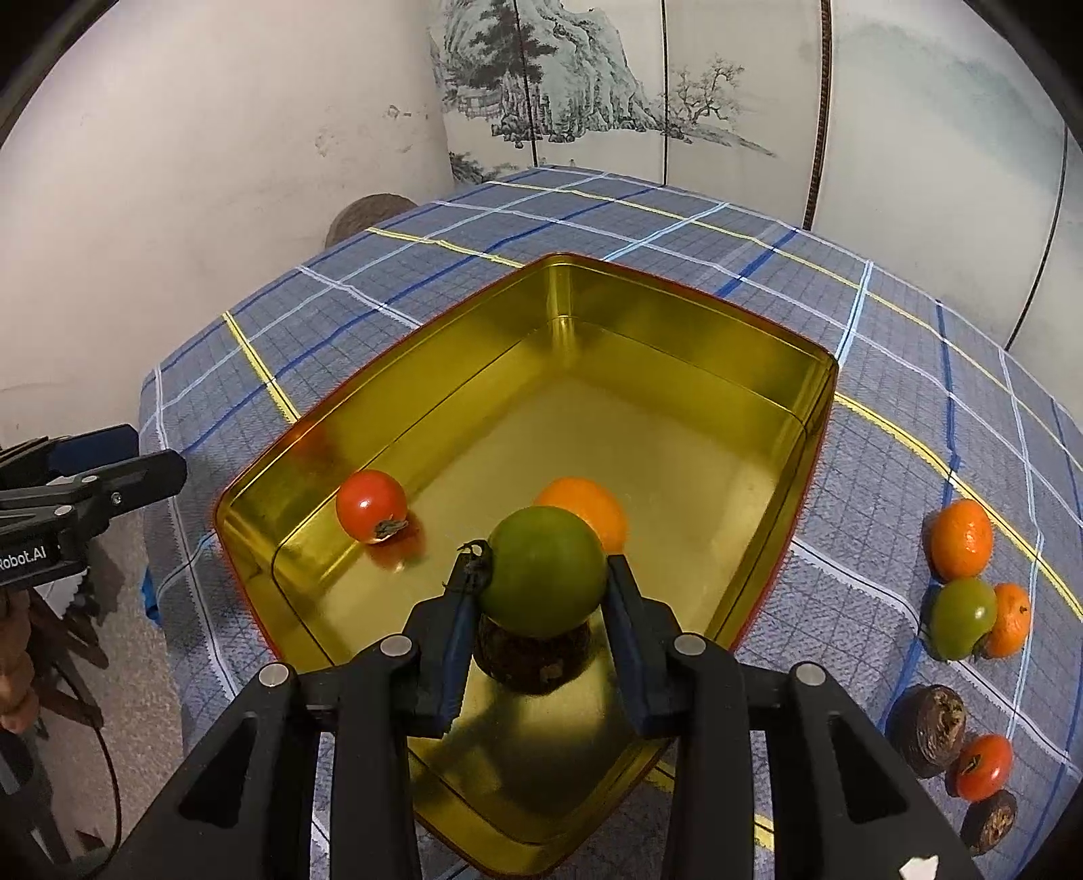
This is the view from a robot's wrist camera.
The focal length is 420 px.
Would denying that the green tomato @ x=547, y=585 is to the right of the small red tomato @ x=370, y=502 be a mistake? Format: JSON
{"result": "yes"}
A person facing toward the camera: which side of the small red tomato @ x=370, y=502 is the green tomato @ x=547, y=585 on for them, right or left? Format: JSON
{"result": "left"}
When painting this scene from back to front, would the small red tomato @ x=370, y=502 be painted after the green tomato @ x=547, y=585? Format: JSON
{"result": "no"}
